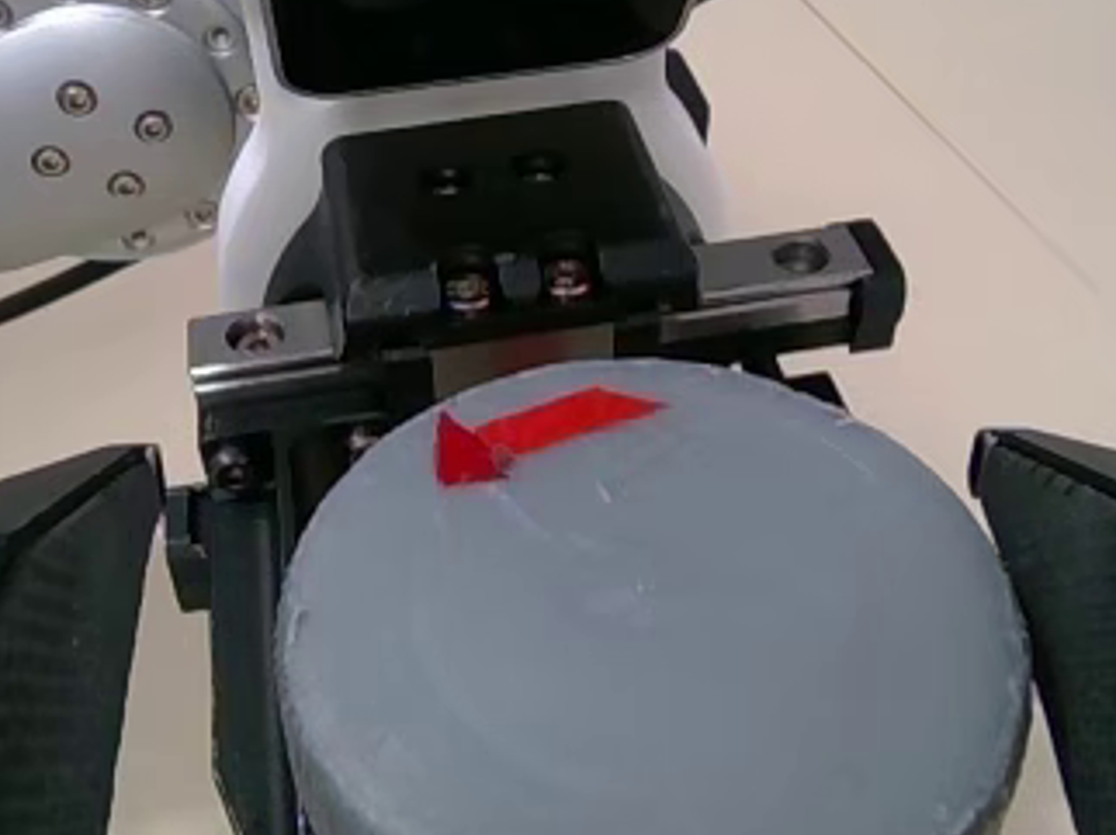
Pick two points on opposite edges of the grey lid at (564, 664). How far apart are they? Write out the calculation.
True size ≈ 4.7 cm
Opposite edges: (288, 578), (1006, 802)
Apparent size = √((1006 - 288)² + (802 - 578)²) = 752 px
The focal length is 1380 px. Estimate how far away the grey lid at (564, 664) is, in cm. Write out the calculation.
Depth = focal length · true size / apparent size = 1380 · 4.7 / 752 = 8.6 cm
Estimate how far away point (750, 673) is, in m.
0.085
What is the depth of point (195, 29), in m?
0.206
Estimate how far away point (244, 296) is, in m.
0.173
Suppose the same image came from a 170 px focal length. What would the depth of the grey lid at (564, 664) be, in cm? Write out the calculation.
Depth = focal length · true size / apparent size = 170 · 4.7 / 752 = 1.1 cm
